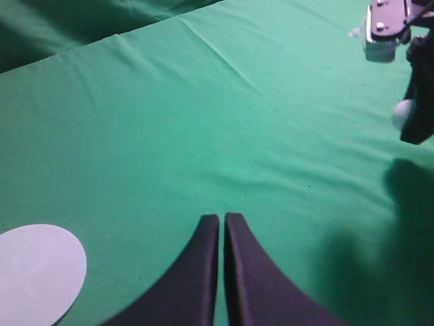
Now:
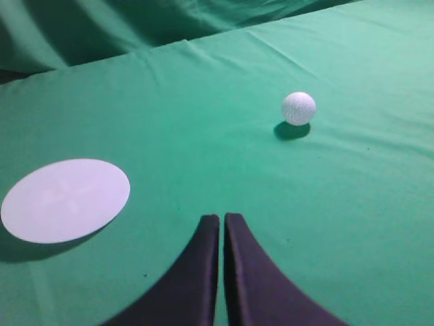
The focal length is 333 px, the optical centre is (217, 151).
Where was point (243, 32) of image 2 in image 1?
[177, 22]
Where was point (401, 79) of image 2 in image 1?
[335, 93]
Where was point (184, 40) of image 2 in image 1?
[115, 35]
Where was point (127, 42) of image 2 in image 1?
[50, 41]
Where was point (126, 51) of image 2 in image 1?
[50, 54]
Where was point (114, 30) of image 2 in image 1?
[31, 30]
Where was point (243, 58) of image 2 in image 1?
[182, 62]
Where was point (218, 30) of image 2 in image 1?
[151, 18]
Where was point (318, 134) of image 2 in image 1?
[263, 170]
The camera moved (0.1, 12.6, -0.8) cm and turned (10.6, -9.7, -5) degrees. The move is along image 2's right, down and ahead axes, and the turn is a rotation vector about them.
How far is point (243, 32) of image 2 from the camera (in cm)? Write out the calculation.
Same point in image 1: (177, 22)
Lens distortion: small
Corrected for the turn = (177, 22) rotated by (-10.6, 9.7, 5) degrees = (242, 89)
Disparity in y = 89 - 32 = 57 px
Pixels from centre = 89 - 151 = -62 px
Depth = (focal length * move down - pixels from centre * move ahead) / disparity = (333 * 12.6 - (-62) * (-0.8)) / 57 = (4195.8 - 49.6) / 57 = 4146.2 / 57 = 72.7 cm
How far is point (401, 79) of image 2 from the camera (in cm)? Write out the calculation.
Same point in image 1: (335, 93)
Lens distortion: small
Corrected for the turn = (335, 93) rotated by (-10.6, 9.7, 5) degrees = (404, 167)
Disparity in y = 167 - 79 = 88 px
Pixels from centre = 167 - 151 = 16 px
Depth = (focal length * move down - pixels from centre * move ahead) / disparity = (333 * 12.6 - 16 * (-0.8)) / 88 = (4195.8 - (-12.8)) / 88 = 4208.6 / 88 = 47.8 cm
